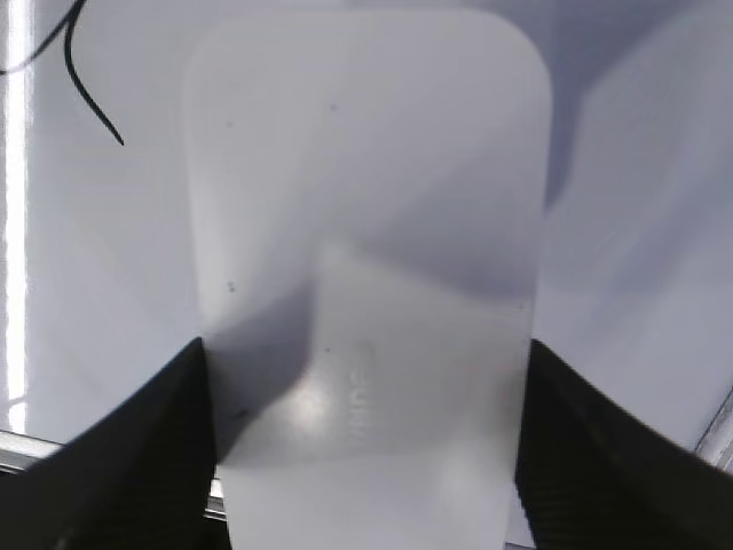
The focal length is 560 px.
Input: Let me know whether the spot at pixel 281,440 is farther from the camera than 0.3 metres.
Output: no
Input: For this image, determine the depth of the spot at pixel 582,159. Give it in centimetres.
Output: 19.0 centimetres
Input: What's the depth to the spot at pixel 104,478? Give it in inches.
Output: 2.8 inches
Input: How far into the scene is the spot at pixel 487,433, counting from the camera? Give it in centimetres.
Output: 10.8 centimetres
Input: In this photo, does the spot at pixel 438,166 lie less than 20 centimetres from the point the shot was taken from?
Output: yes
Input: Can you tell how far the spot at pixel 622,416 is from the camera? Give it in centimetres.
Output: 8.6 centimetres
